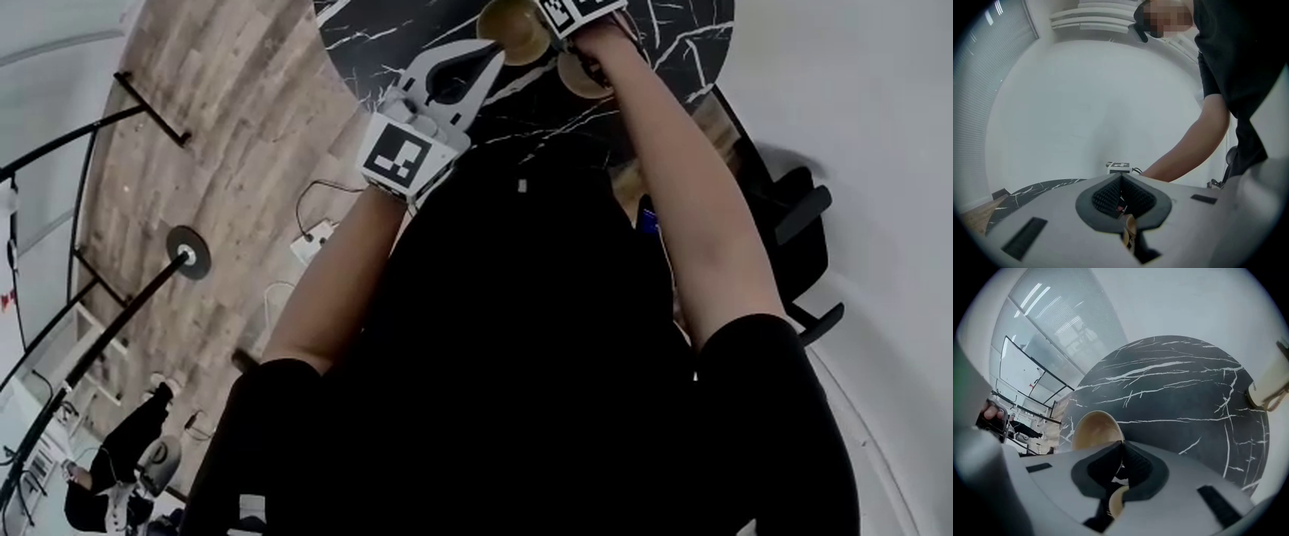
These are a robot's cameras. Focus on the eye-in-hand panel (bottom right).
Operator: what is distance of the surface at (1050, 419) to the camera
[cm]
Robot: 126.5 cm
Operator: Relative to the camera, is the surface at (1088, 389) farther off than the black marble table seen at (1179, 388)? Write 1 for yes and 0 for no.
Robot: 1
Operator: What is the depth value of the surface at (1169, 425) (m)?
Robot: 0.154 m
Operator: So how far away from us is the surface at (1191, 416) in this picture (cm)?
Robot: 14.1 cm
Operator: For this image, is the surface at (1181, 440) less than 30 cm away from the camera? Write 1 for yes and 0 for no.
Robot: 1
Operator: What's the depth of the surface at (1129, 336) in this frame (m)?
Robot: 1.108 m
